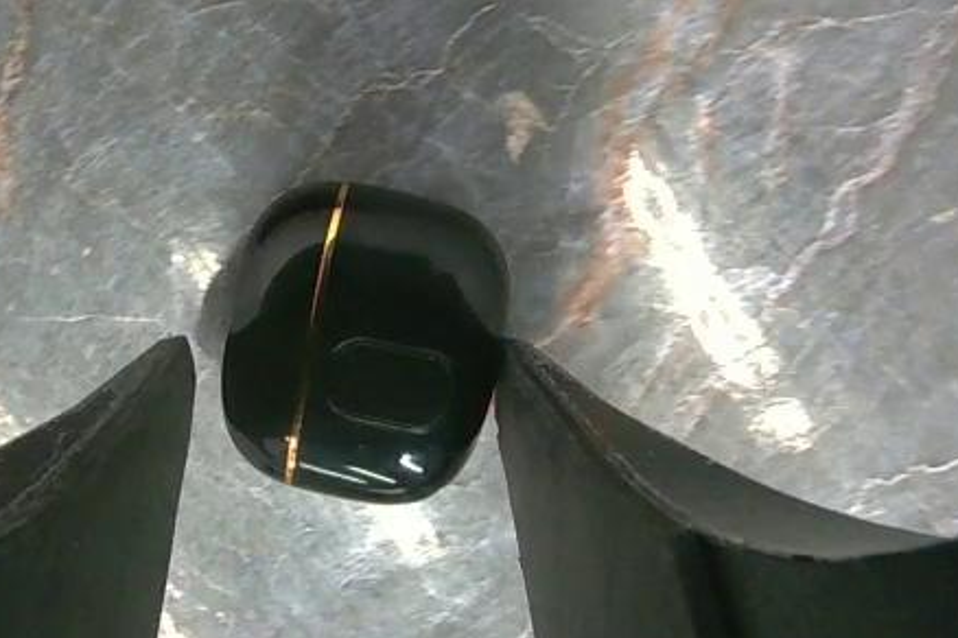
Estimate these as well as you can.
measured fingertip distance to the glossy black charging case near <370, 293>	2.2 cm
